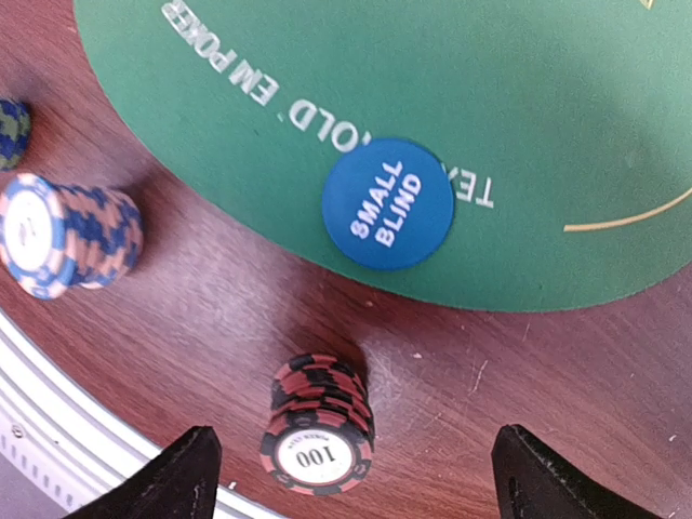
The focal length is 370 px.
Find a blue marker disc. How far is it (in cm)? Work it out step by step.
Position in the image: (387, 197)
Edges: (322, 204), (453, 204)
Size in the image = 453 - 322 = 131 px
Actual size ~ 4.9 cm
Distance from the camera = focal length * actual size / size in the image = 370 * 4.9 / 131 = 13.8 cm
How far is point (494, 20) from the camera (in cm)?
12.6
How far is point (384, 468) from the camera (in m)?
0.158
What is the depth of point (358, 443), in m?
0.114
